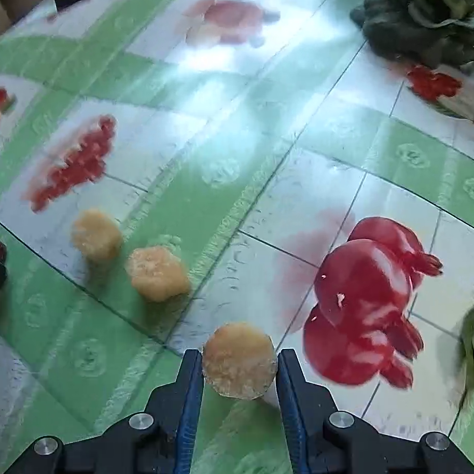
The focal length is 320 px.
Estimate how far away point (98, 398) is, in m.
0.14
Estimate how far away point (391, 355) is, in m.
0.13
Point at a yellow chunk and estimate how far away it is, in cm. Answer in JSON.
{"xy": [239, 367], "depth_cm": 11.1}
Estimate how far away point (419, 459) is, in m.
0.06
